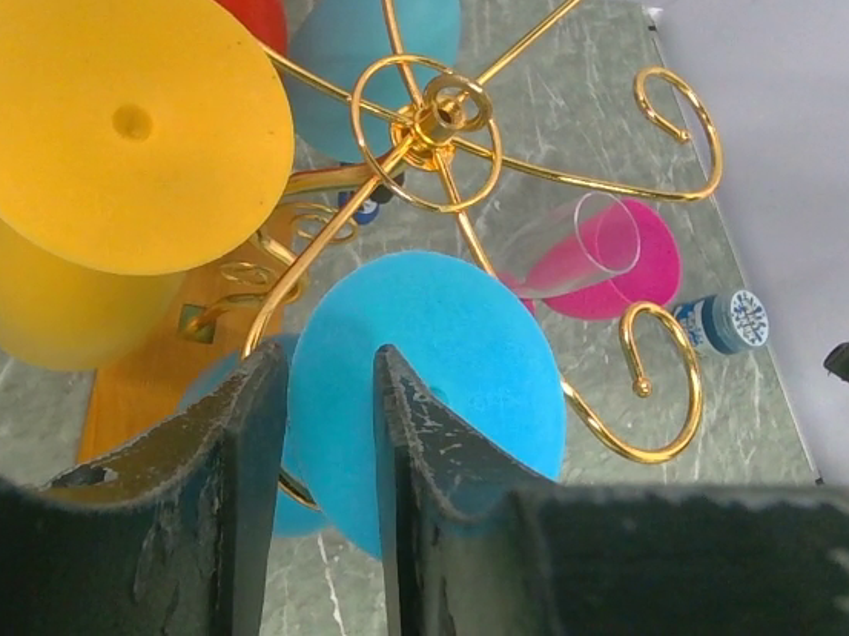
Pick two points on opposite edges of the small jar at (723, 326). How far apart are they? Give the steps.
Physical size ~ 6.0 cm
Edges: (714, 296), (731, 353)
Size in the image = sqrt((731 - 714)**2 + (353 - 296)**2) = 59 px
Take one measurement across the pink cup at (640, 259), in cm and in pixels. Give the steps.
Physical size ~ 9.0 cm
Edges: (592, 318), (667, 227)
Size in the image = sqrt((667 - 592)**2 + (318 - 227)**2) = 118 px
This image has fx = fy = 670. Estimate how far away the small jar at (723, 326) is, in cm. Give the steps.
Depth = focal length * physical size / size in the image = 670 * 6.0 / 59 = 68.1 cm
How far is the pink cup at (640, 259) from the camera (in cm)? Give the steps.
Depth = focal length * physical size / size in the image = 670 * 9.0 / 118 = 51.1 cm
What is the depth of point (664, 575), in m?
0.031
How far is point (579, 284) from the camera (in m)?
0.421
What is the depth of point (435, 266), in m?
0.163
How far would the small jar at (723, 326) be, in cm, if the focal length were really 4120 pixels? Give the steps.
Depth = focal length * physical size / size in the image = 4120 * 6.0 / 59 = 419.0 cm
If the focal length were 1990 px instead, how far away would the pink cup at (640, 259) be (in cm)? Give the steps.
Depth = focal length * physical size / size in the image = 1990 * 9.0 / 118 = 151.8 cm
